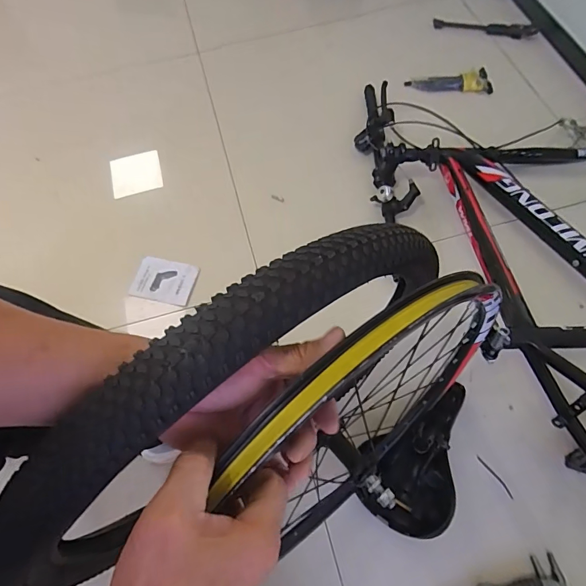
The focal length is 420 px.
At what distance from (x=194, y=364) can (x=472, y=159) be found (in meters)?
0.77

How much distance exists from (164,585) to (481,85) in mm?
1131

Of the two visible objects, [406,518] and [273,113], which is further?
[273,113]

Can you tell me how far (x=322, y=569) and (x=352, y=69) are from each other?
1.21 m

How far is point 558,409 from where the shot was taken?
1.789 feet

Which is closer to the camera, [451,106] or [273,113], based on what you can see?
[451,106]

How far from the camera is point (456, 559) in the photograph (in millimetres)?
613

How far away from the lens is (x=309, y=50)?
117.3cm

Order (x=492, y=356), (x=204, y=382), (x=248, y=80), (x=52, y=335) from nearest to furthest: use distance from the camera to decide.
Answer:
1. (x=204, y=382)
2. (x=52, y=335)
3. (x=492, y=356)
4. (x=248, y=80)

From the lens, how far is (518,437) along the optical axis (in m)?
0.71

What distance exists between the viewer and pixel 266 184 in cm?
149.6

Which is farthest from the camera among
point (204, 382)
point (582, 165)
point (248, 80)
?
point (248, 80)

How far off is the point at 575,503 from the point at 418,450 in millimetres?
278

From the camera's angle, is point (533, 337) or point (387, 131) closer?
point (533, 337)

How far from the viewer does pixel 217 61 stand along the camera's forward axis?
1233mm

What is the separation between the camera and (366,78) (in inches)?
47.37

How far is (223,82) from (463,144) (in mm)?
804

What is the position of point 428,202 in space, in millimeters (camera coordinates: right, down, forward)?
(276, -184, 849)

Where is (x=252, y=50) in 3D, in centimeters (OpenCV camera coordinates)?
(-11.8, -70.0, 120.2)

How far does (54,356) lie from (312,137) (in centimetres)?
128.0

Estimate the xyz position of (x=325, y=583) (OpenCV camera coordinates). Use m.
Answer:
(0.048, 0.430, 0.616)

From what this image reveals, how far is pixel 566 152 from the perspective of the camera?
81.6 centimetres

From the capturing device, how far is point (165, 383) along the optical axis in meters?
0.24
